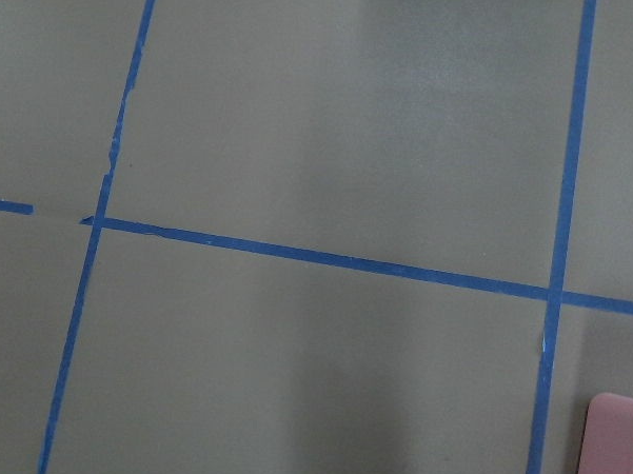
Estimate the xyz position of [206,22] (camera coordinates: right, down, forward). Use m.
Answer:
(-0.105, -0.206, 0.464)

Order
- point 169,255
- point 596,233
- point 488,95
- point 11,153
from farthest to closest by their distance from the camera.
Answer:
point 11,153, point 169,255, point 488,95, point 596,233

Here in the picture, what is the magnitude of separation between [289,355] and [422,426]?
4.73 inches

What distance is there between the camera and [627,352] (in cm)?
36.9

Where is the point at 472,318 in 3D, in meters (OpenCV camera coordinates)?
(0.124, 0.065, 0.390)

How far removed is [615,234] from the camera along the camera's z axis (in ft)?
1.25

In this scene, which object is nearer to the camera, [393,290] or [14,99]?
[393,290]

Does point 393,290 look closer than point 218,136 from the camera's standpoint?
Yes

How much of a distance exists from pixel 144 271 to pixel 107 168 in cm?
10.8

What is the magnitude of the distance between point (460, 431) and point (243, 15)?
1.350 feet

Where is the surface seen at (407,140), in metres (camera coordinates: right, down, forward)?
(0.078, -0.083, 0.418)

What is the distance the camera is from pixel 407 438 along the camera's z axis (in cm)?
38.7

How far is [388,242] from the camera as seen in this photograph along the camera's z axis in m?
0.41

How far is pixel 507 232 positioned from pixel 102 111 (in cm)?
38.8

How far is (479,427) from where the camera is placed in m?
0.38

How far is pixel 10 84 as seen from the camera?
19.37 inches

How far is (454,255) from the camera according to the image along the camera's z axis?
1.309ft

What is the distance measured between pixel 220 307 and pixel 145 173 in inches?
5.74

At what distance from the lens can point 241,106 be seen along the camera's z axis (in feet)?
1.47

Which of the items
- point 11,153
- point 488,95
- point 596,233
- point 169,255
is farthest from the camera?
point 11,153

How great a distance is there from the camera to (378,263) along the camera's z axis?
408 mm

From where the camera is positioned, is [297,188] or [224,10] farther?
[224,10]

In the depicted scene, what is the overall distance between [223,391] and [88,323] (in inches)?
5.59
